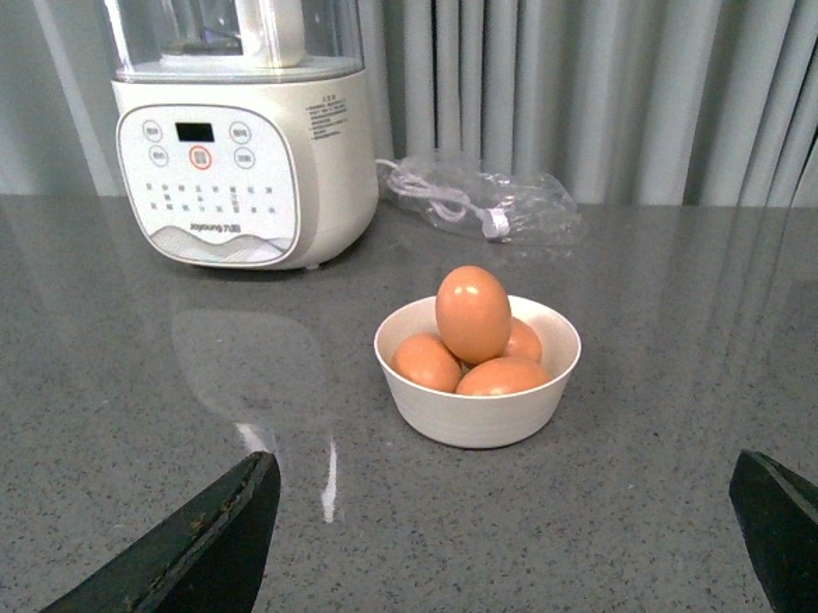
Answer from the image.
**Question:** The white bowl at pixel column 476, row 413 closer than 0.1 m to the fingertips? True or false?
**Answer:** false

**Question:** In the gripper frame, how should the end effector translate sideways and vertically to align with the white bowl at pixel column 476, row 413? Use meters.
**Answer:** 0.005 m right, then 0.103 m down

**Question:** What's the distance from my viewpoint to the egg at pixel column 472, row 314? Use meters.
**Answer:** about 0.301 m

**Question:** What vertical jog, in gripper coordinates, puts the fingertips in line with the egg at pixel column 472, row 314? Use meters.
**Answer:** 0.067 m down

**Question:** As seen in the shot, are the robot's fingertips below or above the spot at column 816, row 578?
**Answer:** above

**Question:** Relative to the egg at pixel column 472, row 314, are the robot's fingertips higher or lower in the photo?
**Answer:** lower

